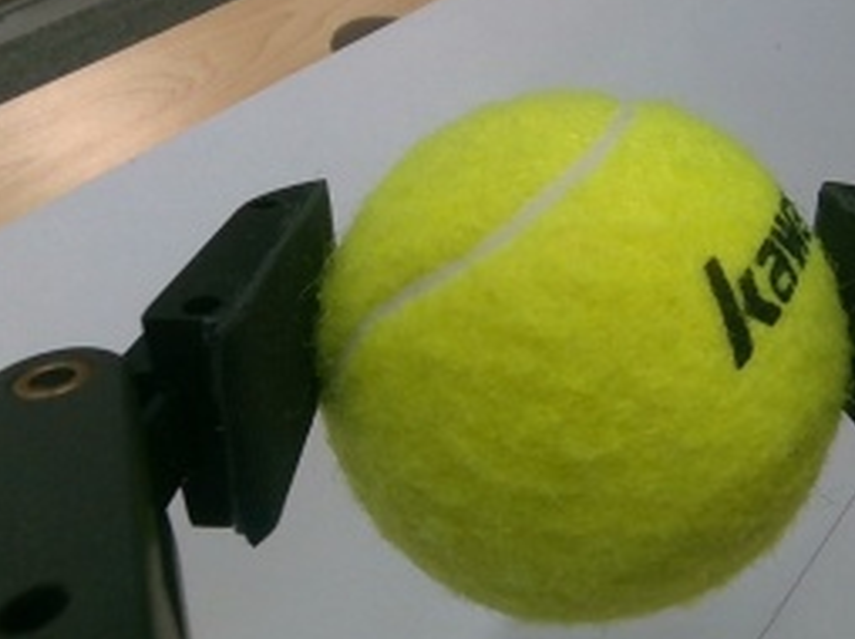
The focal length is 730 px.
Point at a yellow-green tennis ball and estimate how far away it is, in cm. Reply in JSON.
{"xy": [580, 337], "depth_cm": 7.7}
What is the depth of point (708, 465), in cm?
8.0
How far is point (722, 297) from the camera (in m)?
0.081
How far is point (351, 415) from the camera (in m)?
0.091
